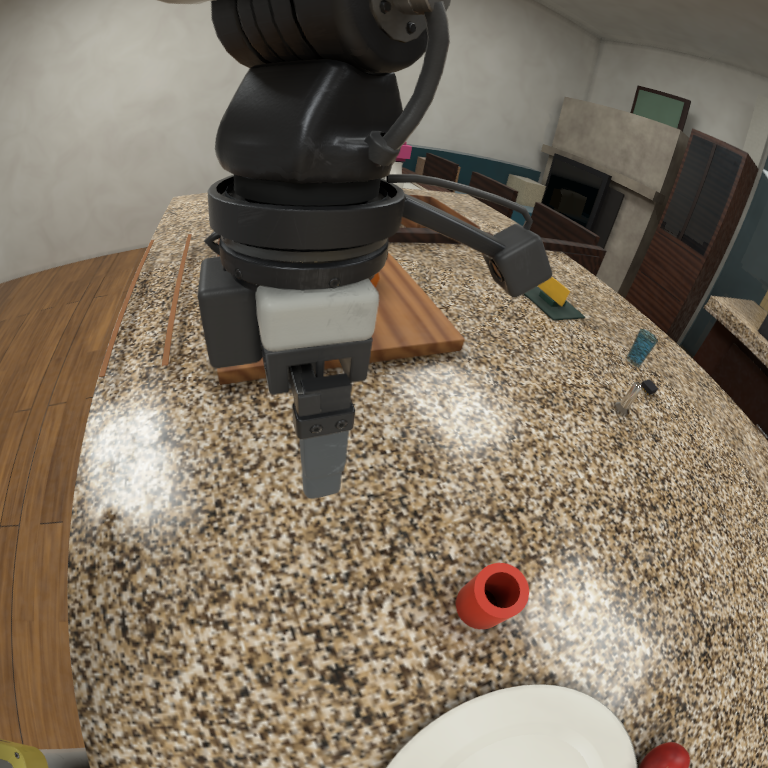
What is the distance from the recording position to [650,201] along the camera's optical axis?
251.3 centimetres

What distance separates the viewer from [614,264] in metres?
3.102

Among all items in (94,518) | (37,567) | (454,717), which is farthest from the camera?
(37,567)

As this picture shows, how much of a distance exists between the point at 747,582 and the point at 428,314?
0.709m

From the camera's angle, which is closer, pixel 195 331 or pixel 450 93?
pixel 195 331

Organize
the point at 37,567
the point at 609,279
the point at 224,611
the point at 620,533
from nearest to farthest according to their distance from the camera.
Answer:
the point at 224,611, the point at 620,533, the point at 37,567, the point at 609,279

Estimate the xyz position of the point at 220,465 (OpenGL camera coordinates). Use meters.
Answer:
(-0.183, -0.091, -0.381)

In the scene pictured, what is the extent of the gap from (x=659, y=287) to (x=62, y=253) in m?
5.439

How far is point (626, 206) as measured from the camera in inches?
109.40

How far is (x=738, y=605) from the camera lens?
279 mm

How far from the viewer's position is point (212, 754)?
16.6 centimetres

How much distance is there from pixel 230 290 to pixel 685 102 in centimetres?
426.7

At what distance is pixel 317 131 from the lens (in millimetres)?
80

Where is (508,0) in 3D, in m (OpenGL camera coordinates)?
(1.257, 3.873, -2.127)

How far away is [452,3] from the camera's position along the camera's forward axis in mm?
2105

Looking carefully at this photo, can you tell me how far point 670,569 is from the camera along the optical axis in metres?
0.333

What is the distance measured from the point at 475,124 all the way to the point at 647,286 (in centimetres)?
237.0

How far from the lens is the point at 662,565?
0.338 m

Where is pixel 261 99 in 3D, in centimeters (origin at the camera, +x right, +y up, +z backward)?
(-3.6, 8.3, -8.2)

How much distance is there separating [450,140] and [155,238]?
135.88 inches

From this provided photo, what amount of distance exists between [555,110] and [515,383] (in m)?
4.553

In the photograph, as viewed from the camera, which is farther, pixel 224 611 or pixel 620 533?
pixel 620 533

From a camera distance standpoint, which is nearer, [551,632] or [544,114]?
[551,632]
